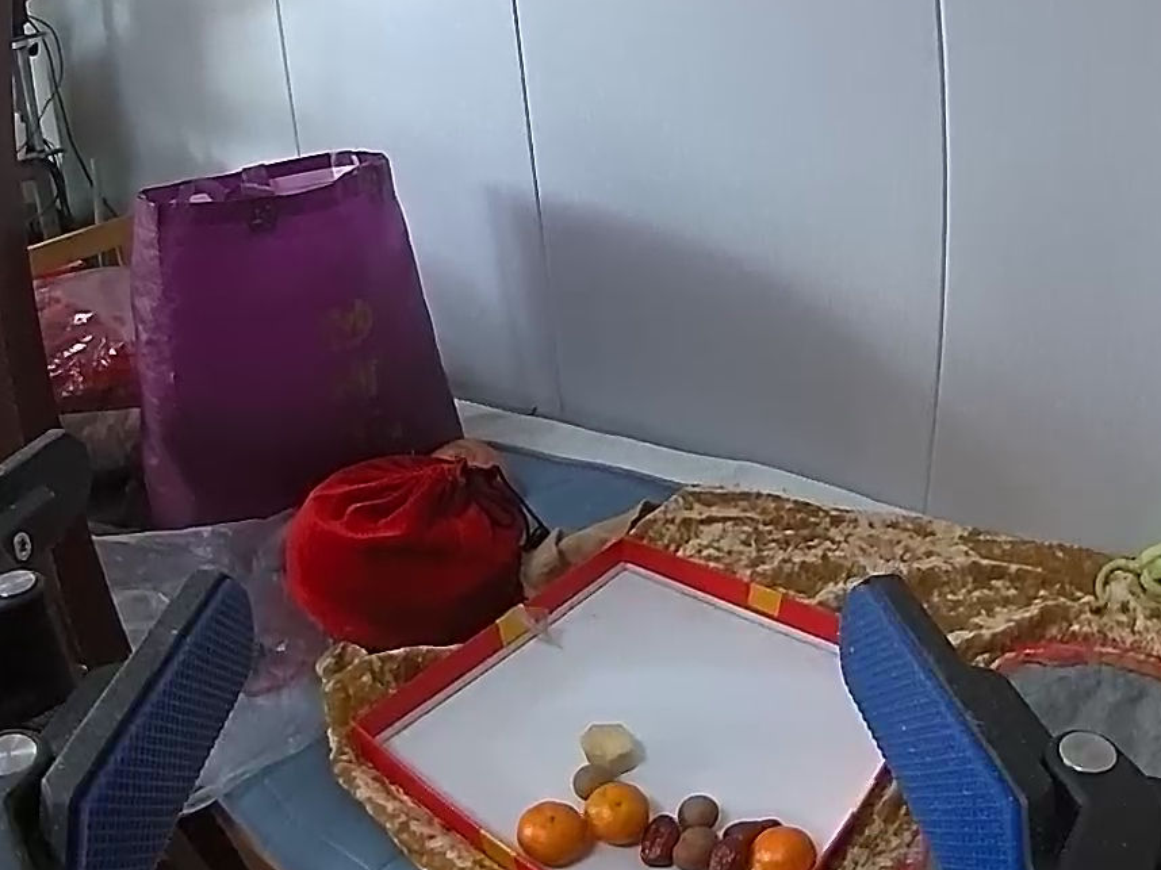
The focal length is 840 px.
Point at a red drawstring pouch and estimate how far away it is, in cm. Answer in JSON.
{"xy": [402, 548], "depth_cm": 54.9}
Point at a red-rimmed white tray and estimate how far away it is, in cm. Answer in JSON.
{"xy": [725, 683], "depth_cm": 50.0}
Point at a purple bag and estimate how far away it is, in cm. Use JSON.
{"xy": [283, 317], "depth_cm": 60.6}
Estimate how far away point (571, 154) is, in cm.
75.9
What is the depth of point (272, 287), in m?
0.594
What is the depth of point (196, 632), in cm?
10.2
